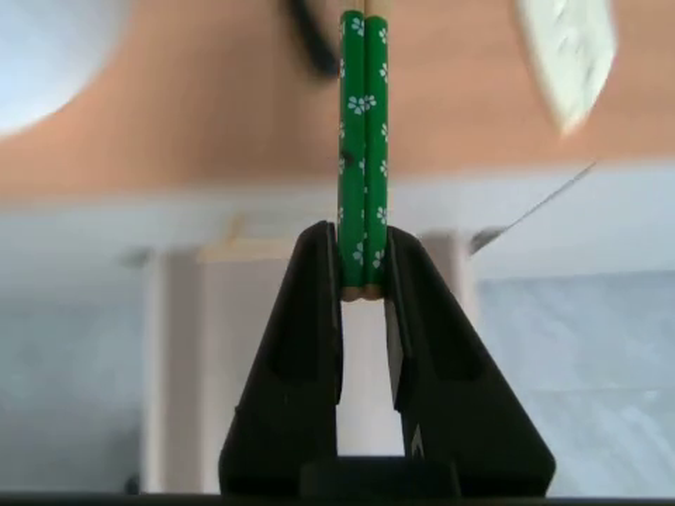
How far off is the point at 554,101 from whoever took this picture?
Answer: That's 26 cm.
If you measured from the camera, would the point at 108,345 or the point at 172,86 be closer?
Answer: The point at 172,86, I think.
quick check: the point at 646,138 or the point at 585,416 closer to cam?
Answer: Pretty sure it's the point at 646,138.
How far back from the lens is the point at 293,179?
Answer: 26 cm.
